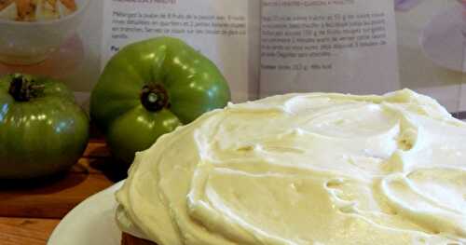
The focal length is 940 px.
Tell me if the tomato stem at [24, 88] is nearer to the camera than 80 cm. yes
Tell me if the large green tomato at [154, 93] is nearer to the camera than 33 cm. no
Tell me if pixel [217, 56] is nearer to the camera than 32 cm. no
Tell me if pixel [410, 188] is nearer to the camera than 20 cm. no
Tell me if pixel [429, 61] is nearer to the camera than 130 cm. yes
Tell me if pixel [198, 24] is nearer to the camera than 40 cm. no
